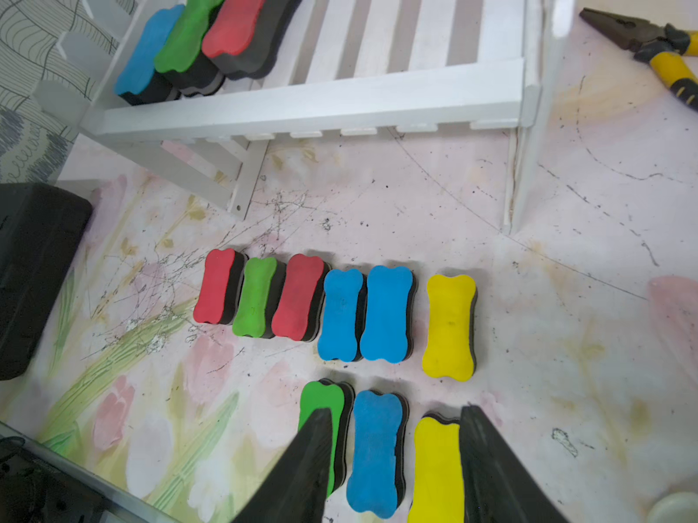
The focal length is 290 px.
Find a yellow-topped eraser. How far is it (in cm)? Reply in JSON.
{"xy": [453, 293], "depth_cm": 22.0}
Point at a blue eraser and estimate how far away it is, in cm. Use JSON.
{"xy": [377, 482], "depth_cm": 19.9}
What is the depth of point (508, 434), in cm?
20.3
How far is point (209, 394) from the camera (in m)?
0.284
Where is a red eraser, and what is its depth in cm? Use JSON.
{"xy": [299, 307], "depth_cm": 25.8}
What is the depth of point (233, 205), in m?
0.318
